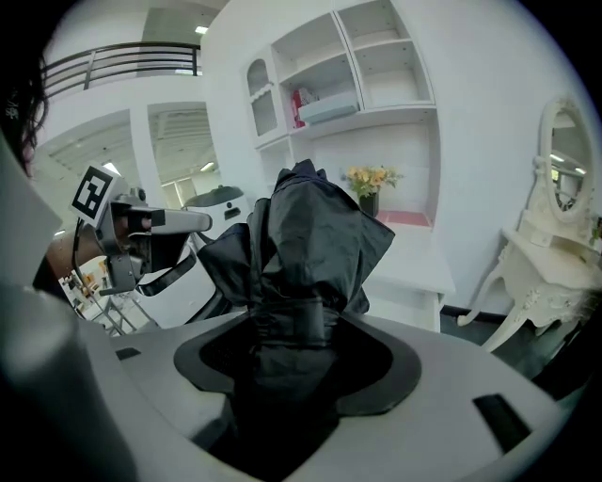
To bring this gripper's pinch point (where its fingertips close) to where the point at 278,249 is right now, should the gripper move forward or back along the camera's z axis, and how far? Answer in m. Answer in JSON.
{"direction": "back", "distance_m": 0.025}

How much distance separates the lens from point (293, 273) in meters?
0.076

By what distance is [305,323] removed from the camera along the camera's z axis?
0.228ft

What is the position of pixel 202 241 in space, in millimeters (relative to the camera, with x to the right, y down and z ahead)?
(-837, 14, 1065)

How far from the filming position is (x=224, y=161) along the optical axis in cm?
148.3

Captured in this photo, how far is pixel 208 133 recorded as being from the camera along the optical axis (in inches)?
87.99

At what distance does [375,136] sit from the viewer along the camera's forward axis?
0.629 meters

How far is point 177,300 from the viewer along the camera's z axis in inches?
30.55

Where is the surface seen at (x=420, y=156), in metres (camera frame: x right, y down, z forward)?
(0.619, -0.431, 0.548)

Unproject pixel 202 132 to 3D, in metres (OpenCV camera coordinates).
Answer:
(-1.989, -2.163, 2.111)

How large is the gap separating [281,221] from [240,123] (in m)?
1.598

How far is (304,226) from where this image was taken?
8.5cm

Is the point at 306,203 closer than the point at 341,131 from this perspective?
Yes

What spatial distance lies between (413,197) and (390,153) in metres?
0.270

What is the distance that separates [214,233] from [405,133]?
143.7cm

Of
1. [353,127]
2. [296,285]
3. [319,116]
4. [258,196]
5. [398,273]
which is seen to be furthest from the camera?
[258,196]

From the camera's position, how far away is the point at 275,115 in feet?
2.133

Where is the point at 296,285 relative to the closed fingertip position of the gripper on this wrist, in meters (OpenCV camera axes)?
(0.004, -0.028, -0.031)

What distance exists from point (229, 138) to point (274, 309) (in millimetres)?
1800

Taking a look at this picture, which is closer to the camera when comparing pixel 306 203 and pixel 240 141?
pixel 306 203

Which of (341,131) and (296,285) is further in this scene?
(341,131)

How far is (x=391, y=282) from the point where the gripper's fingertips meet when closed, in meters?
0.353

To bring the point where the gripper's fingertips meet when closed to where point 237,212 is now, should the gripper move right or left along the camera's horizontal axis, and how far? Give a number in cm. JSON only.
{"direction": "left", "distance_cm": 55.7}

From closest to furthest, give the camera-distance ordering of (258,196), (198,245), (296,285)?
(296,285), (198,245), (258,196)

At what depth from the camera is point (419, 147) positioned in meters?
0.532

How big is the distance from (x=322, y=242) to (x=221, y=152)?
6.507 ft

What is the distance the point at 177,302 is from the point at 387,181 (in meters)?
1.449
